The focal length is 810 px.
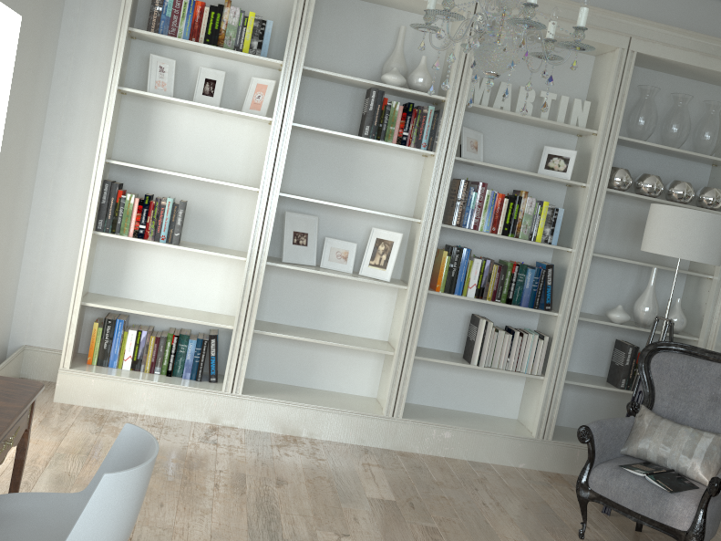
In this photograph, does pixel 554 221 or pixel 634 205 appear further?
pixel 634 205

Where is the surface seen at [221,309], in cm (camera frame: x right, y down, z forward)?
(-87, 24, 503)

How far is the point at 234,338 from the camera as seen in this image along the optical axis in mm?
4686

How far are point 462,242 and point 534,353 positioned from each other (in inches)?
32.8

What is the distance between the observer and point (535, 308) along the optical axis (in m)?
5.00

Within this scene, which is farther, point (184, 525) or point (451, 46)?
point (451, 46)

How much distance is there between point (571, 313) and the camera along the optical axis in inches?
196

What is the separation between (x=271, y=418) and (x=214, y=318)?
677mm

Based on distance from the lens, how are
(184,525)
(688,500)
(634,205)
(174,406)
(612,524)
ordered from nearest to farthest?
(184,525) → (688,500) → (612,524) → (174,406) → (634,205)

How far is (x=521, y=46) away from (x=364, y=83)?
232 cm

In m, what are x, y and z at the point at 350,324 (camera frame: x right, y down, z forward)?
(-0.06, 0.34, 5.16)

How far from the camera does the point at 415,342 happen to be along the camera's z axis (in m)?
4.84

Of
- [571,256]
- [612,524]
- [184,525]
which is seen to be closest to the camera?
[184,525]

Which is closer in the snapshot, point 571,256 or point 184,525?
point 184,525

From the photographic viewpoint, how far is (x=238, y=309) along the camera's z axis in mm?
4657

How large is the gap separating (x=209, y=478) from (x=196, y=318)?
1107 millimetres

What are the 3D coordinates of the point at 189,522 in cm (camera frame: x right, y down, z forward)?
(-72, 105, 342)

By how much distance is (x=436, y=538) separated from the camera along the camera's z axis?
3.74 meters

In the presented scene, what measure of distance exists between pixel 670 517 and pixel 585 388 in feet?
5.80

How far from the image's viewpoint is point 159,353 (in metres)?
4.78

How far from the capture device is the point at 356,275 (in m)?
4.89

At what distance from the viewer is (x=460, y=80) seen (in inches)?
185

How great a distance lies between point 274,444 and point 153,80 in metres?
2.18
